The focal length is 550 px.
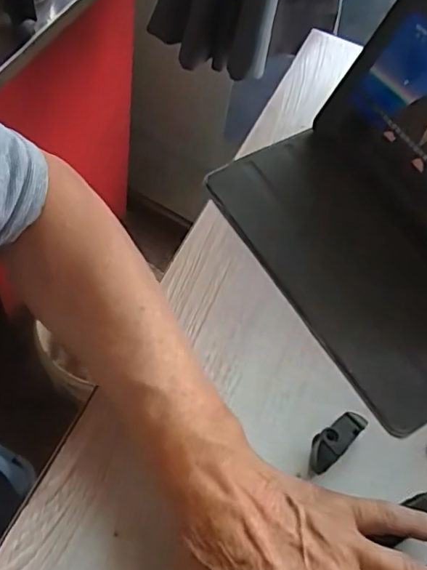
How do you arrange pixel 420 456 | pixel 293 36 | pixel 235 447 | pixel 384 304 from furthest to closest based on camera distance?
pixel 293 36
pixel 384 304
pixel 420 456
pixel 235 447

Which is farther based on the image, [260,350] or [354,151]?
[354,151]

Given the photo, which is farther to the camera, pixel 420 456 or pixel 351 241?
pixel 351 241

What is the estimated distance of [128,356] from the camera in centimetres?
33.1

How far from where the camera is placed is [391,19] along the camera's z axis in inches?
17.59

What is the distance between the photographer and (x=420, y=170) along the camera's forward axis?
455 millimetres

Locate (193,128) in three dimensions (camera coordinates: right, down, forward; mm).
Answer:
(-52, -368, 1297)

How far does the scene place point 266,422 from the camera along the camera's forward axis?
387mm

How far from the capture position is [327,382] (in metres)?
0.41

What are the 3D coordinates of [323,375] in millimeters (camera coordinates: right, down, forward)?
(76, 65, 407)

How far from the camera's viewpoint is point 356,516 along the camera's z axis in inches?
12.79

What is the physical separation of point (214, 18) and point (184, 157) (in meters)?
0.76

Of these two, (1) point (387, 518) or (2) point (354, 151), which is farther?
(2) point (354, 151)

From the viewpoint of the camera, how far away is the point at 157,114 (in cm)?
131.3

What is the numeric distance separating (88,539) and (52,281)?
0.529ft

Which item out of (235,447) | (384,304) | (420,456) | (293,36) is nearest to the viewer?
(235,447)

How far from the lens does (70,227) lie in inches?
13.48

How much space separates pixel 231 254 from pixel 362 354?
0.12 metres

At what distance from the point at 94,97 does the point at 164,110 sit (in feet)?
1.11

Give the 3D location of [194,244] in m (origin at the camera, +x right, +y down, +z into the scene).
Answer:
(-0.017, -0.032, 0.440)

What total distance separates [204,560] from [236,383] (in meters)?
0.13

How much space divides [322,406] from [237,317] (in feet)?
0.28

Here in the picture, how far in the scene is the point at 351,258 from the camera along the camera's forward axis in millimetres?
454
